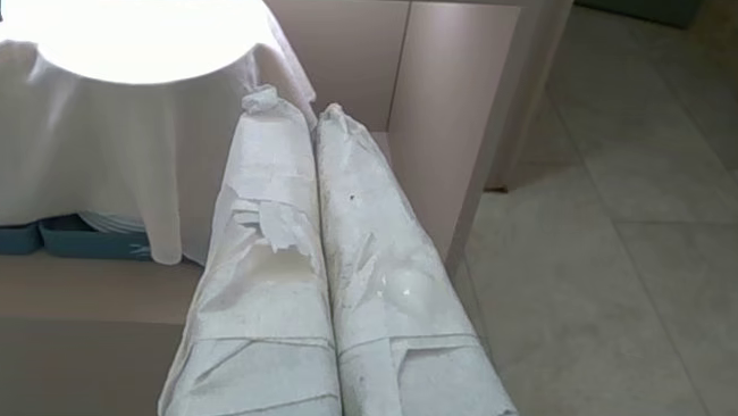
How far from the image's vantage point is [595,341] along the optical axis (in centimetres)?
138.1

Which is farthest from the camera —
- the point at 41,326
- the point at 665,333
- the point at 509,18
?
the point at 665,333

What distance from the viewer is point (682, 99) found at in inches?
74.64

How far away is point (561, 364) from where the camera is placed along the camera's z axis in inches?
52.53

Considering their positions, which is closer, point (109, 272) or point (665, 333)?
point (109, 272)

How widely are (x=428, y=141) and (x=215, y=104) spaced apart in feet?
0.809

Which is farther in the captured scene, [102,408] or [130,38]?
[102,408]

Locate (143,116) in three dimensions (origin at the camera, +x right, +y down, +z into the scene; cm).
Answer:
(-21.3, -8.7, 67.4)

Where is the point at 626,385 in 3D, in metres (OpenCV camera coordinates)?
(0.420, 0.295, 1.329)

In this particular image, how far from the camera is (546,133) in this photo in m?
1.738

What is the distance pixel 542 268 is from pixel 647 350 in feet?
0.729

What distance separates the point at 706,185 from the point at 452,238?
3.806 feet

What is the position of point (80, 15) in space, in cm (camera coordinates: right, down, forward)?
(-29.1, -19.4, 70.4)

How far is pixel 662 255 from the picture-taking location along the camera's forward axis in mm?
1543

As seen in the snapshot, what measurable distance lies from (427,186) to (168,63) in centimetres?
30.8

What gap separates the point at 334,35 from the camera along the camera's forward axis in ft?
3.143

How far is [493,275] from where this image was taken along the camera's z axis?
1438 millimetres

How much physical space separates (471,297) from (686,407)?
0.378 meters

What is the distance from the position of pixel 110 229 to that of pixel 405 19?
0.448m

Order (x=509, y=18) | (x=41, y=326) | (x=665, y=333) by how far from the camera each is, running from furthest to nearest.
(x=665, y=333), (x=41, y=326), (x=509, y=18)

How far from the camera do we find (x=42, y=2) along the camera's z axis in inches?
27.77

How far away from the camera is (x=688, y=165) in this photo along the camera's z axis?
173.4cm
